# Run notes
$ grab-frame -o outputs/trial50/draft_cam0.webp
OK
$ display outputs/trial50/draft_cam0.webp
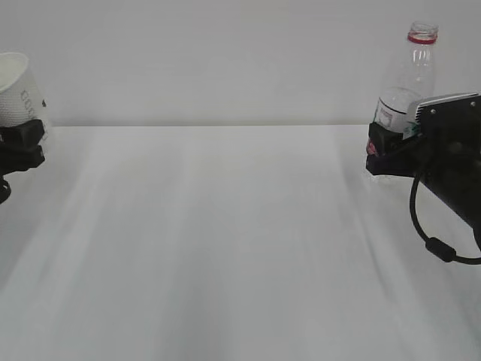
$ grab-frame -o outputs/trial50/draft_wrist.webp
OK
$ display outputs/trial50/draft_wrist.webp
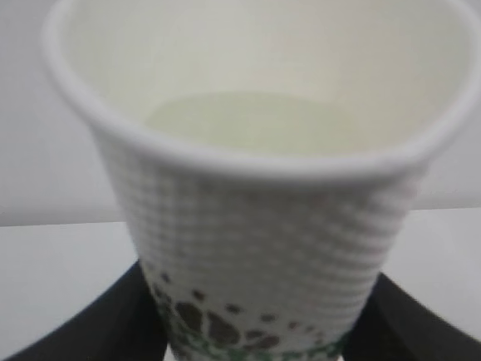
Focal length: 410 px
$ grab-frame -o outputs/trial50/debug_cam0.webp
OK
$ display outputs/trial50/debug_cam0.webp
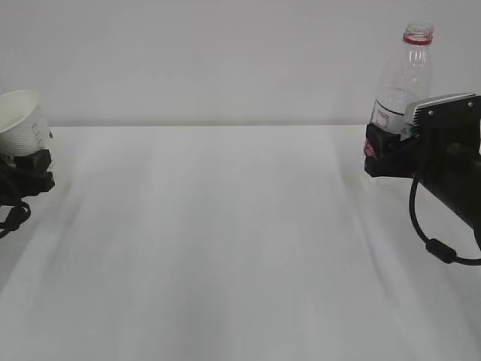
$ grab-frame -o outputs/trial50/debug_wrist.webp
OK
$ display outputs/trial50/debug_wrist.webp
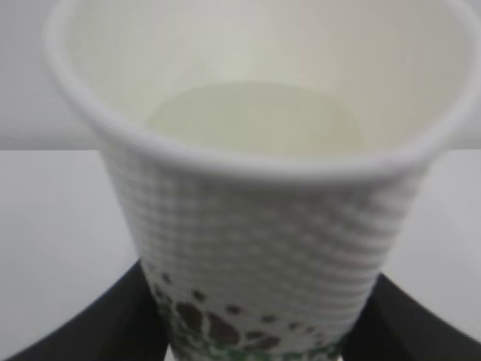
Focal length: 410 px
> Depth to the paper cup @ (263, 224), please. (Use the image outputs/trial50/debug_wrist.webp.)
2.4in
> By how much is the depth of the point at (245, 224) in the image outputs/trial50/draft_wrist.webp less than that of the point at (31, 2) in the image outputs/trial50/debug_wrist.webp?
8.7in
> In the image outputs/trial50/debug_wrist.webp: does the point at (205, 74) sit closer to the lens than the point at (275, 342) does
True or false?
false
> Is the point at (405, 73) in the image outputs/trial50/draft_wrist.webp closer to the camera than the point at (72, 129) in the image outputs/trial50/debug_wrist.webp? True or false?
true
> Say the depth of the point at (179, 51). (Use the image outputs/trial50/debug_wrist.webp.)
4.5in
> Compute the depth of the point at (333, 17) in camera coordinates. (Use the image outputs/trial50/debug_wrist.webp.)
4.4in
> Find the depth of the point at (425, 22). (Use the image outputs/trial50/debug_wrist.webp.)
3.6in
